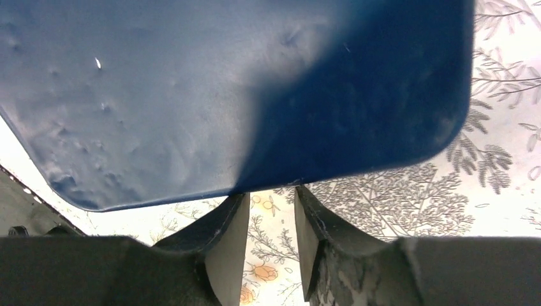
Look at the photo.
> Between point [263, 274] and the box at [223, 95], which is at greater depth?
point [263, 274]
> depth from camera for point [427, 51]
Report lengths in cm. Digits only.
8.6
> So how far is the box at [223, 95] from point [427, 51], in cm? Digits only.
6.9
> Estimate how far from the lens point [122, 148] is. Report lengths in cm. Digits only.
11.6
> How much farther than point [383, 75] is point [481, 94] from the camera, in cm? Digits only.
5.3
